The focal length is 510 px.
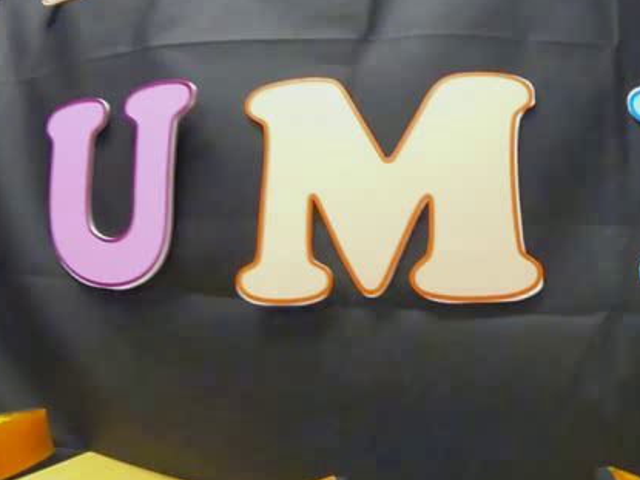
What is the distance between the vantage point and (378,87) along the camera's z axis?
58.2cm

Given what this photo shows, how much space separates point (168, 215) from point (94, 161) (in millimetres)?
150

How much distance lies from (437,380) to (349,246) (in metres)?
0.196

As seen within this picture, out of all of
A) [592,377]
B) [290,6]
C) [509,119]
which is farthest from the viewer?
[290,6]

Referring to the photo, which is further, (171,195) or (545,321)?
(171,195)

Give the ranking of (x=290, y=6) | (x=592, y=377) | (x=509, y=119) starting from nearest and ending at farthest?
(x=592, y=377) → (x=509, y=119) → (x=290, y=6)

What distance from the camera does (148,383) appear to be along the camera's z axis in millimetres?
633

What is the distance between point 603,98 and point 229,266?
519 mm

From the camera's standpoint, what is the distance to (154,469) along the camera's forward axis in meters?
0.646

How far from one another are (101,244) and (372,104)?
406 millimetres

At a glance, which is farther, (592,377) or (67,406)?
(67,406)

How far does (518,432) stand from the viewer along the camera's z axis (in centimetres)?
48.5

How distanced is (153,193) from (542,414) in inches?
21.94

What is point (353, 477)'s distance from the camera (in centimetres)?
54.4

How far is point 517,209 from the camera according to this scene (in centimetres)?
51.2

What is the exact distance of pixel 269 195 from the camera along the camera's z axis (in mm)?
589

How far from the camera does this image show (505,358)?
0.495 meters

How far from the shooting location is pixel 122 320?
628 mm

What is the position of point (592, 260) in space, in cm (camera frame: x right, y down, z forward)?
(29.7, 2.4, 48.1)

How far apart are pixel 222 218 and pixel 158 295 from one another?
0.143 meters

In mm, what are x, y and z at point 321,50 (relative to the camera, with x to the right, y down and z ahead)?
(-12, -274, 598)

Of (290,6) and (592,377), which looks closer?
(592,377)

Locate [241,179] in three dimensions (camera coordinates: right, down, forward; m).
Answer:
(-0.100, -0.083, 0.605)
